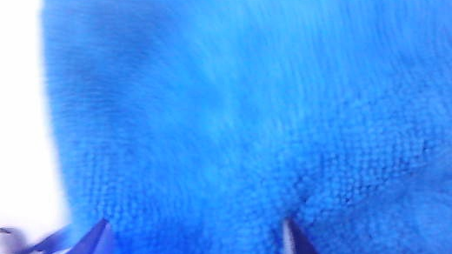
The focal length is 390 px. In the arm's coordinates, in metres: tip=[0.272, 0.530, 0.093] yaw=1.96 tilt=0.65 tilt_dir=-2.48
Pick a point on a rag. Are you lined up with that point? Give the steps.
Rag: at (281, 114)
Where the gripper would land if lowered straight down: (213, 206)
Gap right in the image ≈ 0.018 m
Gap up in the image ≈ 0.025 m
Image right, in the arm's axes = (cos(yaw), sin(yaw)) = (cos(1.96), sin(1.96)) = (-0.379, 0.925)
Image up, in the arm's axes = (-sin(yaw), cos(yaw)) = (-0.925, -0.379)
Move = gap right × image right + gap up × image up = 0.018 × (-0.379, 0.925) + 0.025 × (-0.925, -0.379) = (-0.030, 0.007) m
Goal = tip + move = (0.272, 0.530) + (-0.030, 0.007) = (0.242, 0.537) m
Distance to move = √((-0.030)² + 0.007²) = 0.031 m
Lined up (within 0.02 m)? 0.031 ≥ 0.02, so no
